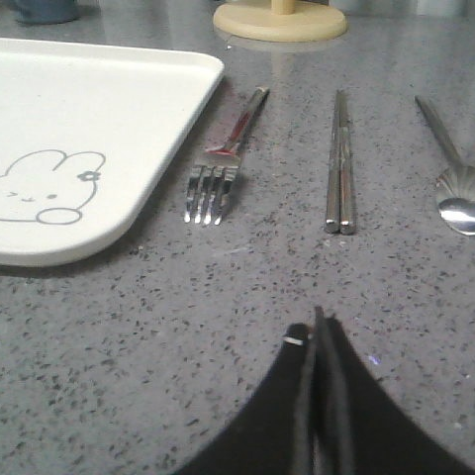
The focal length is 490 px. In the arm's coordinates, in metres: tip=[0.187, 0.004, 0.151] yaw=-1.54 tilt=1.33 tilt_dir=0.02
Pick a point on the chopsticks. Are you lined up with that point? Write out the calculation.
Chopsticks: at (340, 163)
Going straight down, the gripper lands at: (320, 467)
Gap right in the picture ≈ 0.017 m
Gap up in the picture ≈ 0.180 m
Picture right, in the arm's axes = (cos(yaw), sin(yaw)) = (cos(-1.54), sin(-1.54)) = (0.031, -1.000)
Picture up, in the arm's axes = (-sin(yaw), cos(yaw)) = (1.000, 0.031)
Move = gap right × picture right + gap up × picture up = 0.017 × (0.031, -1.000) + 0.180 × (1.000, 0.031) = (0.181, -0.011) m
New position = tip + move = (0.187, 0.004) + (0.181, -0.011) = (0.368, -0.007) m
Length of the move = √(0.181² + (-0.011)²) = 0.181 m
Lined up (within 0.02 m)? 0.181 ≥ 0.02, so no
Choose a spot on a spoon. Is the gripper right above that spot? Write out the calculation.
Spoon: at (470, 194)
Going straight down, the gripper lands at: (320, 467)
Gap right in the picture ≈ 0.086 m
Gap up in the picture ≈ 0.152 m
Picture right, in the arm's axes = (cos(yaw), sin(yaw)) = (cos(-1.54), sin(-1.54)) = (0.031, -1.000)
Picture up, in the arm's axes = (-sin(yaw), cos(yaw)) = (1.000, 0.031)
Move = gap right × picture right + gap up × picture up = 0.086 × (0.031, -1.000) + 0.152 × (1.000, 0.031) = (0.155, -0.081) m
New position = tip + move = (0.187, 0.004) + (0.155, -0.081) = (0.342, -0.077) m
Length of the move = √(0.155² + (-0.081)²) = 0.175 m
Lined up (within 0.02 m)? 0.175 ≥ 0.02, so no
